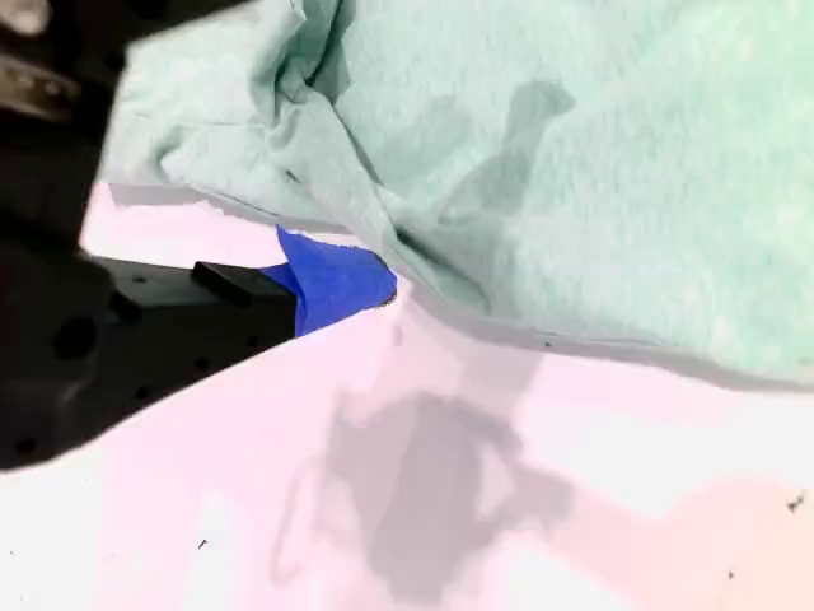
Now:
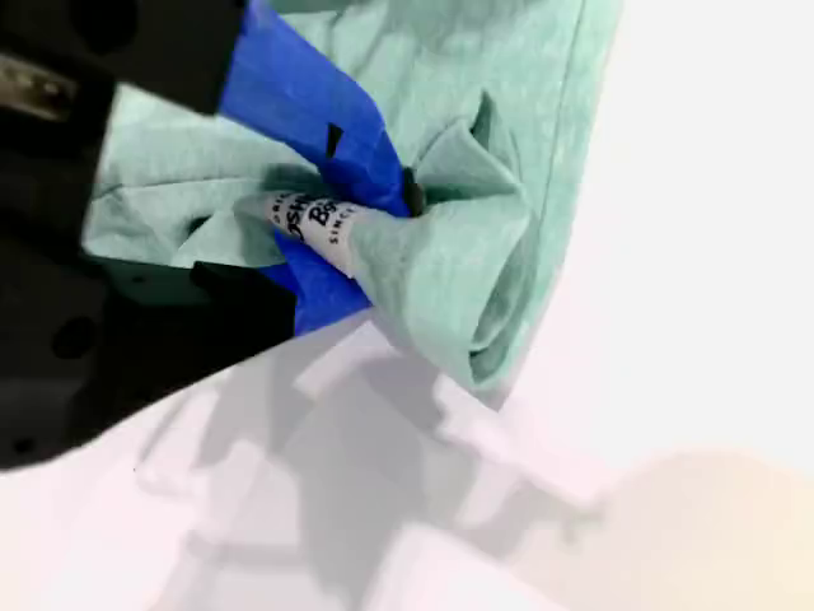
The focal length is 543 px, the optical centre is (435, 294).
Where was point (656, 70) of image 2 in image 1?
out of view
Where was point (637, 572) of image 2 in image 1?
out of view
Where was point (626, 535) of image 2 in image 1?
out of view
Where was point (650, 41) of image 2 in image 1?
out of view
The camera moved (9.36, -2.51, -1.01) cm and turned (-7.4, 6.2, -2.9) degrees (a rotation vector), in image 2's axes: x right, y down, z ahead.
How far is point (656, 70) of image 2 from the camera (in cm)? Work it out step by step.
In image 1: out of view, so can't triangulate
Depth by eye: about 13.7 cm
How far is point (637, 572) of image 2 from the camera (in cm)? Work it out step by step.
In image 1: out of view, so can't triangulate
Depth by eye: about 12.4 cm
